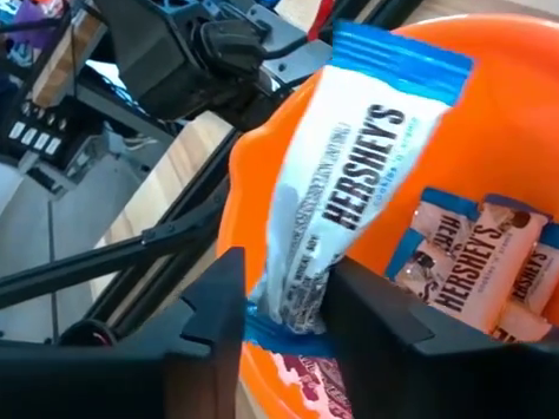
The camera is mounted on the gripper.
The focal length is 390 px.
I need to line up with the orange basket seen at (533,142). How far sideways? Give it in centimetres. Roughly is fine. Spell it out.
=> right eleven centimetres
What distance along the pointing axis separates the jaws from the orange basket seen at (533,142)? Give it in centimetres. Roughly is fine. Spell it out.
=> seven centimetres
